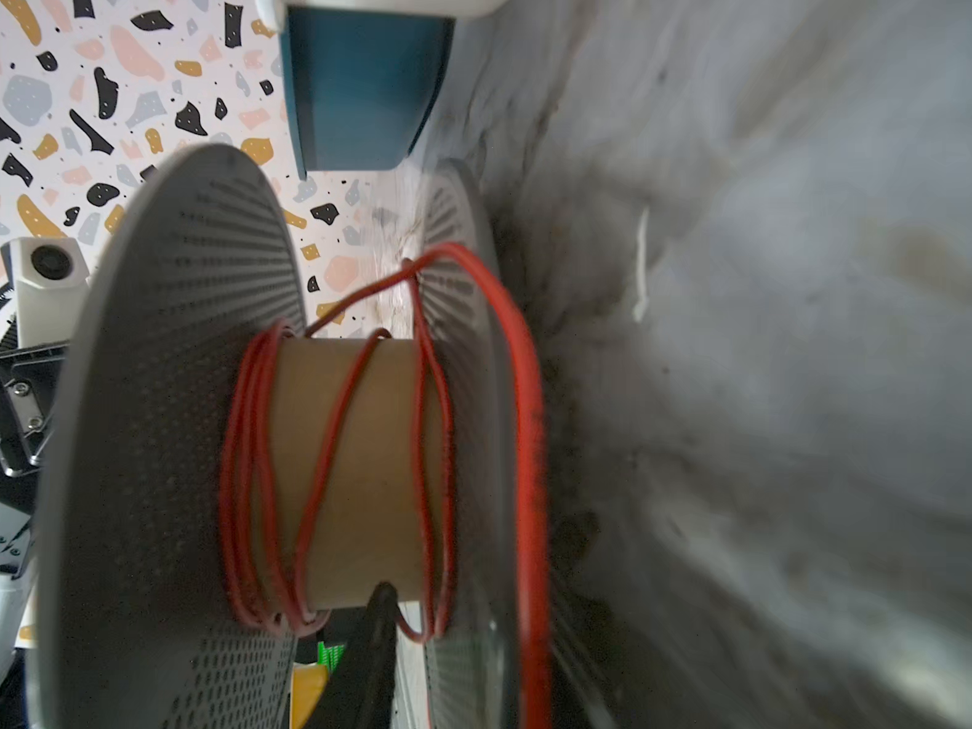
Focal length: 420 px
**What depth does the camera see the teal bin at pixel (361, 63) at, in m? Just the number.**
0.164

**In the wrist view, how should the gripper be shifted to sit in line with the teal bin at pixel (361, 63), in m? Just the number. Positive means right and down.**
(-0.030, -0.113)

